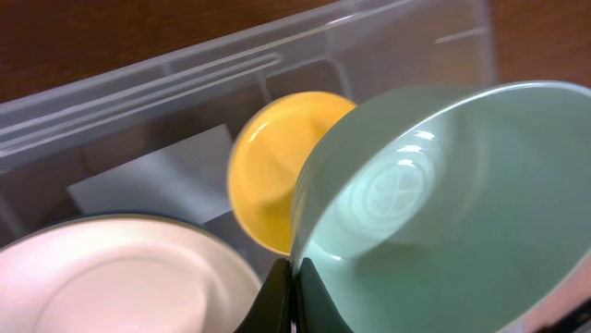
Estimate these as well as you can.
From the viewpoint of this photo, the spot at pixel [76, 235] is 17.9 cm away.
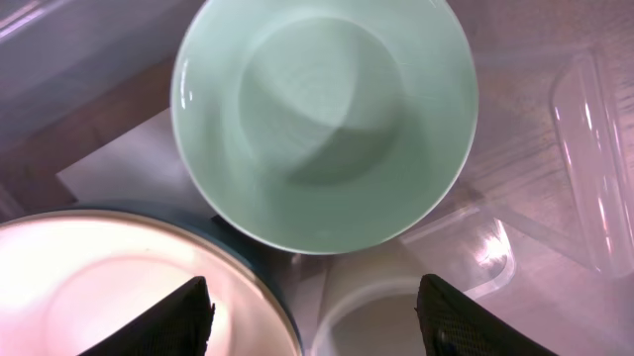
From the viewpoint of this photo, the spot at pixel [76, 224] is 14.3 cm away.
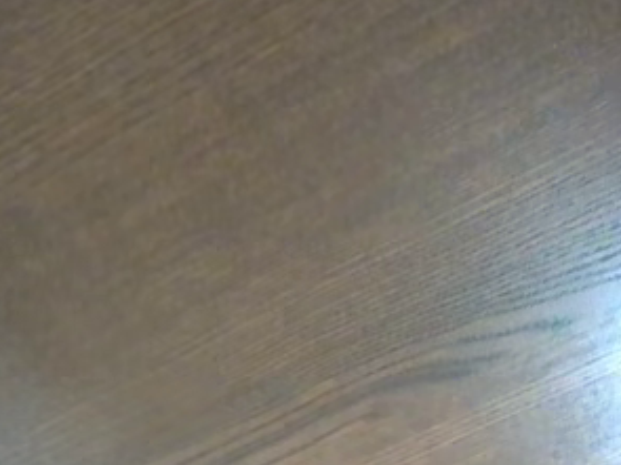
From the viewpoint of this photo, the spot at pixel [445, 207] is 29.7 cm away.
